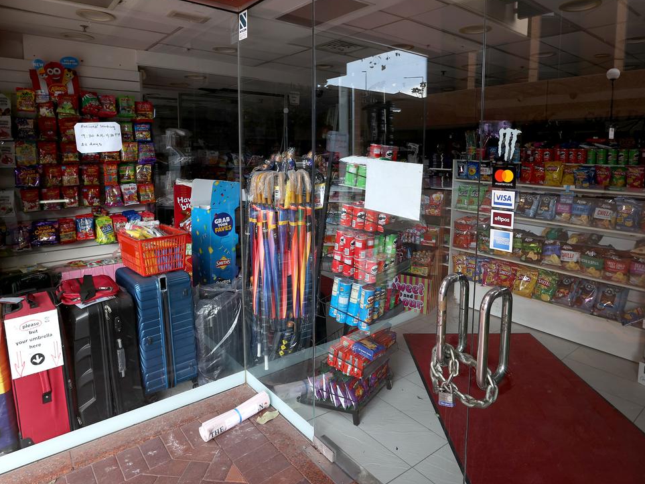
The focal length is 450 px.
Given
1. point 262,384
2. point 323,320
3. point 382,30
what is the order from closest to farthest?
point 382,30, point 323,320, point 262,384

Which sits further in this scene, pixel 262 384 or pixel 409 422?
pixel 262 384

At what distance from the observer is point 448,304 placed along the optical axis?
2001mm

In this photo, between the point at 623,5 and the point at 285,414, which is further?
the point at 285,414

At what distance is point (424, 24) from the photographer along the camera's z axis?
191 centimetres

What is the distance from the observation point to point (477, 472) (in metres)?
2.08

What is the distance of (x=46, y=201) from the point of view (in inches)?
135

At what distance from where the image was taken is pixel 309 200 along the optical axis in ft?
9.50

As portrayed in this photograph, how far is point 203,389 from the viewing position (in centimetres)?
331

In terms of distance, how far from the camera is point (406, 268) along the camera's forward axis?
2.23 m

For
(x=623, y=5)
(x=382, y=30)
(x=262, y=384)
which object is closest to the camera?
(x=623, y=5)

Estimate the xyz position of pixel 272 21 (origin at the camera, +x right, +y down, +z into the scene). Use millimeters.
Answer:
(-340, -1517, 3070)

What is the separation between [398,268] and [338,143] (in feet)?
2.62

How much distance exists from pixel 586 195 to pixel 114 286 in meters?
2.74

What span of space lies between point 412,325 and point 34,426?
7.36 feet

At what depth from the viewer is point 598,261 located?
5.32 ft

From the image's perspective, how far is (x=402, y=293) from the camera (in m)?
2.29

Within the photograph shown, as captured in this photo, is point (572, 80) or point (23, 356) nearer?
point (572, 80)

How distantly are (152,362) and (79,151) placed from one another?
1.66 metres

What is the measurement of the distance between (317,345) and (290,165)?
1.19 metres

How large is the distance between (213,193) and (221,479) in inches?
80.1

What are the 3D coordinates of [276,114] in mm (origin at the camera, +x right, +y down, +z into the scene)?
(-322, -889, 3120)

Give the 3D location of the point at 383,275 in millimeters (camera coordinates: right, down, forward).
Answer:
(322, 175, 2366)
